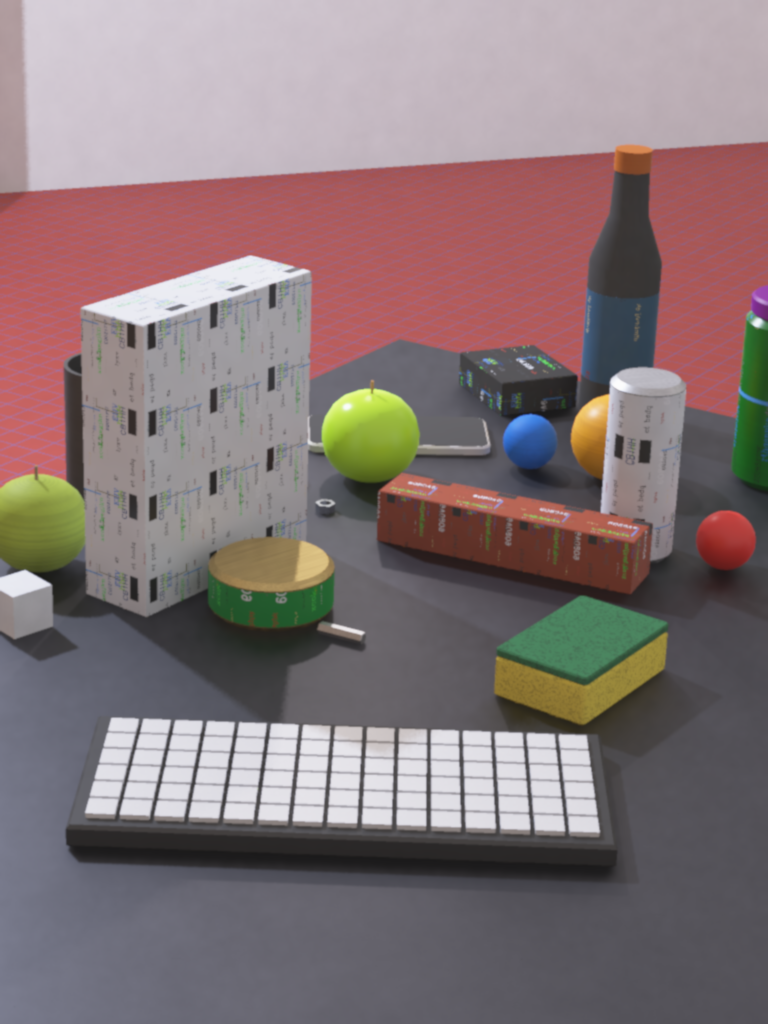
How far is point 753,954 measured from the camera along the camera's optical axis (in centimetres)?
114.7

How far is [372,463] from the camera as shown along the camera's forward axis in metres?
1.696

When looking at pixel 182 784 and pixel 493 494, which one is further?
pixel 493 494

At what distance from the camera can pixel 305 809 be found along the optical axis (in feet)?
4.048

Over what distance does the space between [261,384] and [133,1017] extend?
0.558 meters

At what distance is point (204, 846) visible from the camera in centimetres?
121.8

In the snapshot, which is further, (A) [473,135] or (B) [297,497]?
(A) [473,135]

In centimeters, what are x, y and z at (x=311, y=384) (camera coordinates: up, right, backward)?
(11.1, -6.3, -193.6)

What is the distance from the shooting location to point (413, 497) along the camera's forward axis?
1600mm

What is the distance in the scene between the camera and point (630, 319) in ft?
5.957

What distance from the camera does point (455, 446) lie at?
1.786 meters

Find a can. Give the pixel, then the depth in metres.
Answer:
(271,584), 1.466 metres

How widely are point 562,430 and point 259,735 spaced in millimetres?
616

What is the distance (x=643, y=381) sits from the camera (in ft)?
5.126

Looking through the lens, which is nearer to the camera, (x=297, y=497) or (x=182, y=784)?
(x=182, y=784)

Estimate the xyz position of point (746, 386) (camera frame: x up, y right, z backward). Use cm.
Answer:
(9.7, 28.0, -172.2)

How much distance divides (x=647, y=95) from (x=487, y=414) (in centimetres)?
404.5

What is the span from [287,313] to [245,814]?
42.7 cm
